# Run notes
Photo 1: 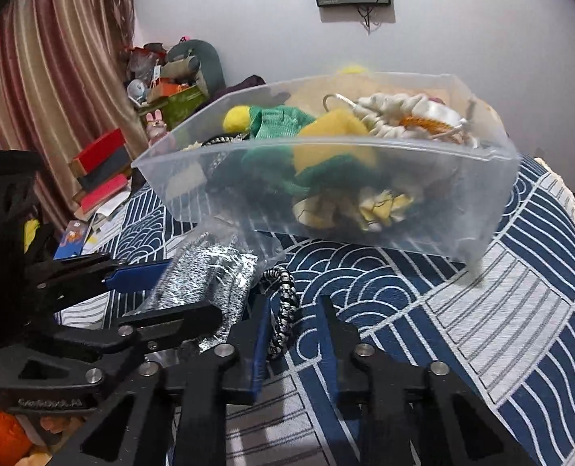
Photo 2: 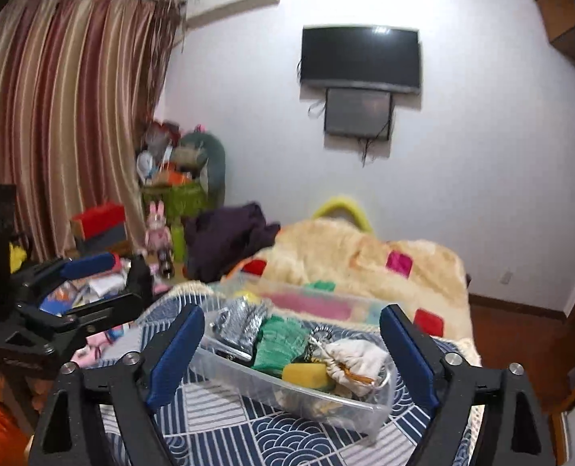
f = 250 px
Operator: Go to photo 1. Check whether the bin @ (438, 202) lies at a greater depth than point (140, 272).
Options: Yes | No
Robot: No
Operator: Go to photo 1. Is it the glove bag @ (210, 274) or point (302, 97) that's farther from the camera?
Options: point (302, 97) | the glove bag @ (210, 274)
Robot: point (302, 97)
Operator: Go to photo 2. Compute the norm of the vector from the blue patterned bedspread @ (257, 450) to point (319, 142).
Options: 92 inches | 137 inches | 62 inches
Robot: 62 inches
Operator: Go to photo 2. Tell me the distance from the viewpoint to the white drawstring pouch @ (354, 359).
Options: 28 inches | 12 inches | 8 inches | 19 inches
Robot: 8 inches
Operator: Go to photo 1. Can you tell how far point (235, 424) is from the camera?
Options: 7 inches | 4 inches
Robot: 4 inches
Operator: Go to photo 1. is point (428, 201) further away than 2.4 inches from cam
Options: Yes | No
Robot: Yes
